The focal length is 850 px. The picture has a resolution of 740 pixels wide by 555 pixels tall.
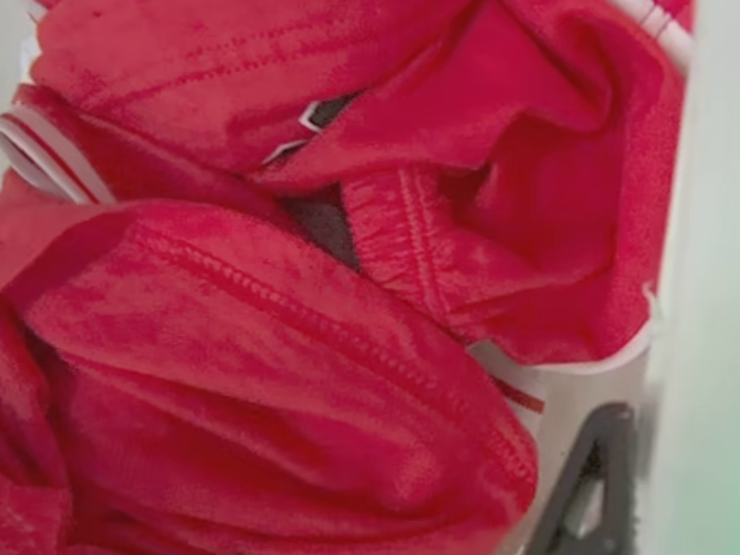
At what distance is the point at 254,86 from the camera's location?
0.739 ft

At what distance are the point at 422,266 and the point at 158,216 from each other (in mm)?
59

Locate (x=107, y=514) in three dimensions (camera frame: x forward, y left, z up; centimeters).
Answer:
(22.2, 6.0, -5.7)

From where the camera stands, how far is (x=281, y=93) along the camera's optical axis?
0.735 ft

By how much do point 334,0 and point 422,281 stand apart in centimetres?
6.7

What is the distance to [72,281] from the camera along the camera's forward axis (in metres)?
0.22

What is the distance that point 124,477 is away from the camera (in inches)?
8.58

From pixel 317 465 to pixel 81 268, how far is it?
69 millimetres

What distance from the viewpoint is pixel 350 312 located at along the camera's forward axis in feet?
0.70

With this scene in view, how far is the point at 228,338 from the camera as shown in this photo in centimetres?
21.3

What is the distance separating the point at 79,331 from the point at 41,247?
2.0 cm

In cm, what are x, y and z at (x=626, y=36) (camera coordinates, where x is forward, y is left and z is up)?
(20.1, -5.9, 5.8)

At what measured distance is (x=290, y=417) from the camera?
215 mm

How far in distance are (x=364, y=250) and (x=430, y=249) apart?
17 millimetres

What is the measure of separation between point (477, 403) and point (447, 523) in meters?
0.03

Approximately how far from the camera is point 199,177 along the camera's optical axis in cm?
23.5

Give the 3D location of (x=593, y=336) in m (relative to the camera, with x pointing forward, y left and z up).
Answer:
(0.214, -0.055, -0.014)

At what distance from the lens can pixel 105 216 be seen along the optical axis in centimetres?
22.0
